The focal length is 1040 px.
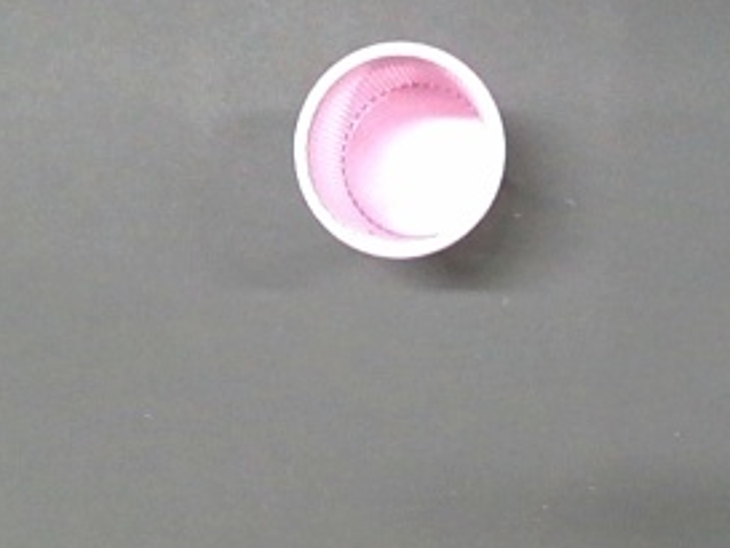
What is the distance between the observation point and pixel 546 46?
1.751 ft

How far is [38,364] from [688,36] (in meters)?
0.38

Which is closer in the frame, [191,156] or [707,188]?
[707,188]

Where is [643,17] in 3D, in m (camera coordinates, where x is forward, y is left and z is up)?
(0.527, -0.139, 0.126)

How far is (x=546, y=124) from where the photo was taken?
0.54 metres

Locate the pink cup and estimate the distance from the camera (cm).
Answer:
(399, 151), 53.2 cm

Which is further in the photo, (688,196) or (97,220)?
(97,220)

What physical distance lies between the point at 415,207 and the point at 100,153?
0.17 meters

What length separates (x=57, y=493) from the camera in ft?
1.90

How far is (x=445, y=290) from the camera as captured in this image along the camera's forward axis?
0.55 meters

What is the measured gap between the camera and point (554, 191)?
53.6 cm

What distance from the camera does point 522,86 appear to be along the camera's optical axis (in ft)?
1.76

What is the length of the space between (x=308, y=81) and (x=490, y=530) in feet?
0.84

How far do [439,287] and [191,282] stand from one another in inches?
5.24

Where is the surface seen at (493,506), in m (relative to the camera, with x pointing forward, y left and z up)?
(0.548, -0.070, -0.126)

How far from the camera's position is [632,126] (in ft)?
1.74

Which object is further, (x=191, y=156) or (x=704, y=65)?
(x=191, y=156)

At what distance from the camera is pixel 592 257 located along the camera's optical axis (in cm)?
53.5
